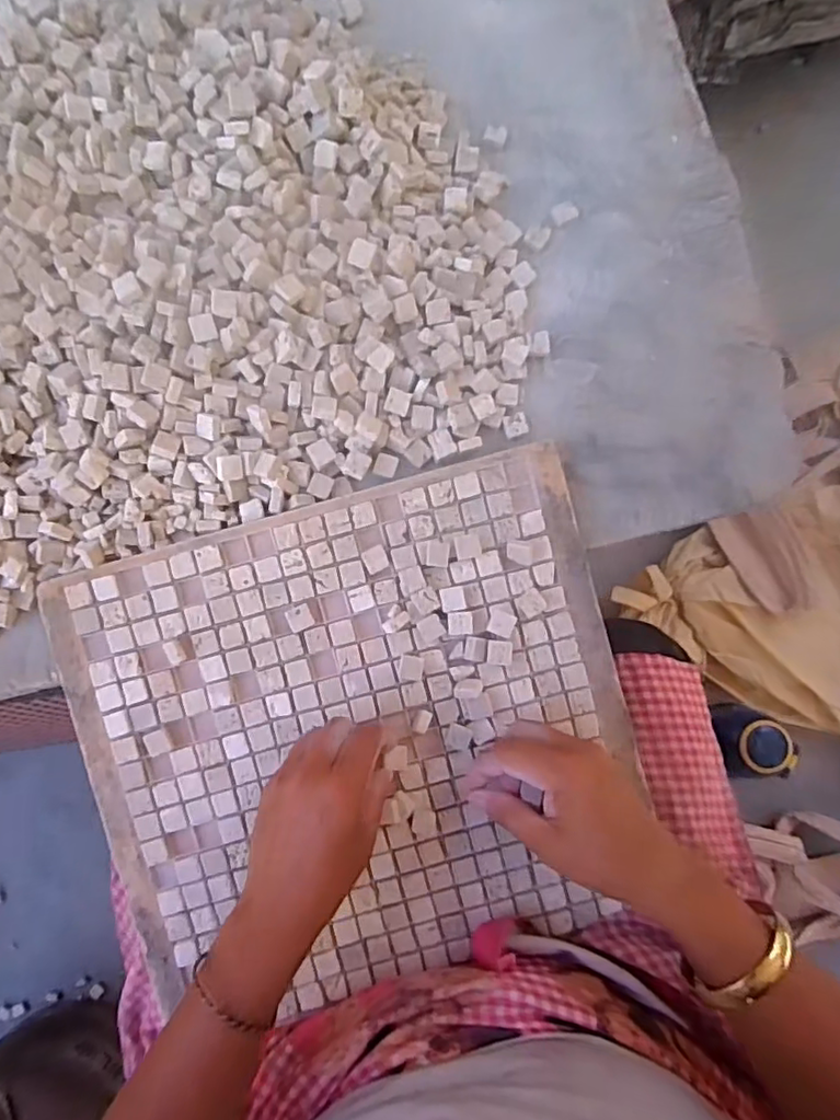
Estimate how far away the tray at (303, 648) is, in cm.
42.4
